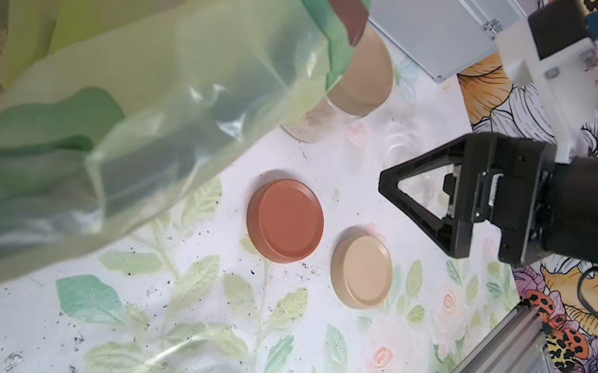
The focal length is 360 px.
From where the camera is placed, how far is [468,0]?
1.512 ft

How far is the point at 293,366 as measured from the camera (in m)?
0.35

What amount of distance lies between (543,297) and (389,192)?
22.81 inches

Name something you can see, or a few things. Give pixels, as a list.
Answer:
- closed jar (351, 87)

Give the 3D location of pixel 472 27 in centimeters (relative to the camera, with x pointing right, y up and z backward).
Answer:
(24.4, 20.6, -49.2)

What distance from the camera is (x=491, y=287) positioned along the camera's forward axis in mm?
564

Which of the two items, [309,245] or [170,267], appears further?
[309,245]

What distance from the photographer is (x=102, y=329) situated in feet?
0.92

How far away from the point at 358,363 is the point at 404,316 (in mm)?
92

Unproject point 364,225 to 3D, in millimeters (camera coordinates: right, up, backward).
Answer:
(83, -47, -440)

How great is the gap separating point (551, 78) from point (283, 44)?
0.21 metres

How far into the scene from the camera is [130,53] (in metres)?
0.07

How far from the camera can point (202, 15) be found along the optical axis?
74 mm

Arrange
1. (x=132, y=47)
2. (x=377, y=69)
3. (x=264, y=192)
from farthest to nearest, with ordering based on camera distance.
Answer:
(x=264, y=192)
(x=377, y=69)
(x=132, y=47)

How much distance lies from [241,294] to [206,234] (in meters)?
0.06

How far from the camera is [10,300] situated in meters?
0.26

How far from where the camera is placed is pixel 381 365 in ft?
1.35

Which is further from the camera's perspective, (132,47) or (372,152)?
(372,152)
